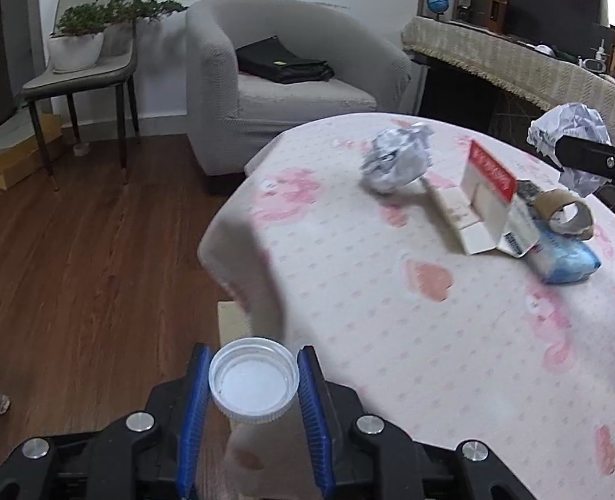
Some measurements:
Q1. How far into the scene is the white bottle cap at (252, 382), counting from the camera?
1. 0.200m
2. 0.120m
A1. 2. 0.120m

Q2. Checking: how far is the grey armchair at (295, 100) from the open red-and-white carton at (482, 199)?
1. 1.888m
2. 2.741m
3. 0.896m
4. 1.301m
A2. 3. 0.896m

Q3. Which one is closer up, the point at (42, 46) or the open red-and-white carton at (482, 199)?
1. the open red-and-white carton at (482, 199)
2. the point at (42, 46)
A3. 1. the open red-and-white carton at (482, 199)

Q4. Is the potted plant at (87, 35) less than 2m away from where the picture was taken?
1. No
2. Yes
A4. 2. Yes

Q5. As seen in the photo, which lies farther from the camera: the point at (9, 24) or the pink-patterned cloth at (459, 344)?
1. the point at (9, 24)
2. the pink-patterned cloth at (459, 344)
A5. 1. the point at (9, 24)

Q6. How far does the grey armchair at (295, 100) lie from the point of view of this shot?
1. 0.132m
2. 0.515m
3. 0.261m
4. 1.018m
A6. 4. 1.018m

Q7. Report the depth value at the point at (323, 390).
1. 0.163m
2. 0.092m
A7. 2. 0.092m

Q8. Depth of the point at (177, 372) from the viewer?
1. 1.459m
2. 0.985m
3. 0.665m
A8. 3. 0.665m

